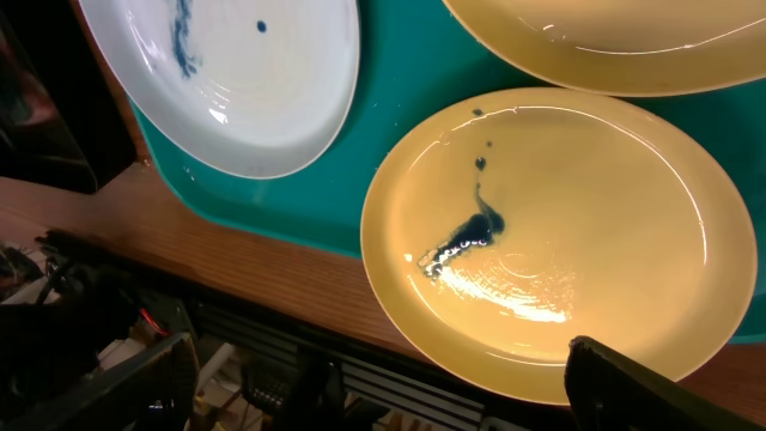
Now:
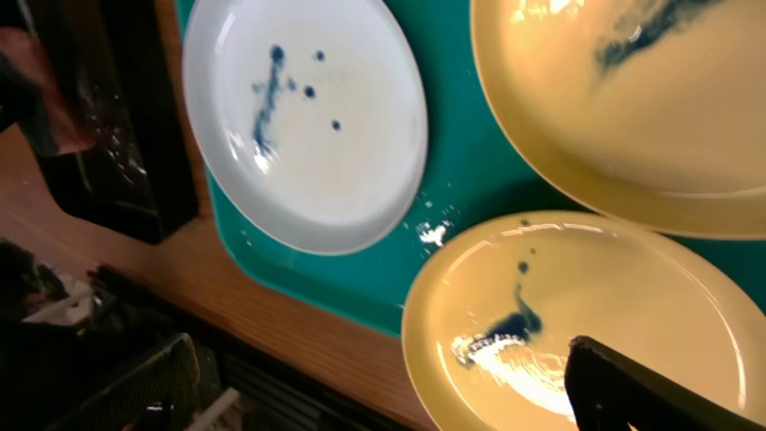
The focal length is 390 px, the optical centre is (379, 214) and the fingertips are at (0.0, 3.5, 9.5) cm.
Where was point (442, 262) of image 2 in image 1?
[392, 170]
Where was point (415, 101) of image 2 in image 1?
out of view
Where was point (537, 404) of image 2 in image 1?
[509, 307]
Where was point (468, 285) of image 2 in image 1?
[423, 192]
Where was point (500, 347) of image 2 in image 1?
[465, 254]
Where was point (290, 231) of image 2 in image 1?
[233, 159]
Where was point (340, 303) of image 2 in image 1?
[298, 231]
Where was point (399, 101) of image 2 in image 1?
out of view
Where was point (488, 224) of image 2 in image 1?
[437, 118]
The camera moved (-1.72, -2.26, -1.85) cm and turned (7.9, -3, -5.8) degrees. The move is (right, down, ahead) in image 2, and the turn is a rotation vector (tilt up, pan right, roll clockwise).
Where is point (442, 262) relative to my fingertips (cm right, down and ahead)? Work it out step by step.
Match in image 1: (392, 170)
Lens distortion: small
Corrected for the turn = (392, 170) rotated by (-7.9, 3, 5.8) degrees = (414, 226)
Shift in y = 226 - 262 = -36 px
Pixels from centre = 226 - 214 = 12 px
Depth = (focal length · move down - pixels from centre · move ahead) / shift = (390 · (-2.26) - 12 · (-1.85)) / (-36) = (-881.4 - (-22.2)) / (-36) = -859.2 / (-36) = 23.9 cm
Right of the camera = (x - centre x) · depth / focal length = (442 - 379) · 23.9 / 390 = 3.9 cm
Down from the camera = (y - centre y) · depth / focal length = (262 - 214) · 23.9 / 390 = 2.9 cm
From the fingertips = (right, down, depth) - fingertips = (3.9, 2.9, 23.9) - (0.0, 3.5, 9.5) = (3.9, -0.6, 14.4) cm
Between the fingers? no
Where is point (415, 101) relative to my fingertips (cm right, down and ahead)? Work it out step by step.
Match in image 1: out of view, so can't triangulate
Estimated depth ≈ 21.5 cm
Right of the camera = (x - centre x) · depth / focal length = (415 - 379) · 21.5 / 390 = 2.0 cm
Down from the camera = (y - centre y) · depth / focal length = (101 - 214) · 21.5 / 390 = -6.2 cm
From the fingertips = (right, down, depth) - fingertips = (2.0, -6.2, 21.5) - (0.0, 3.5, 9.5) = (2.0, -9.7, 12.0) cm
Between the fingers? no
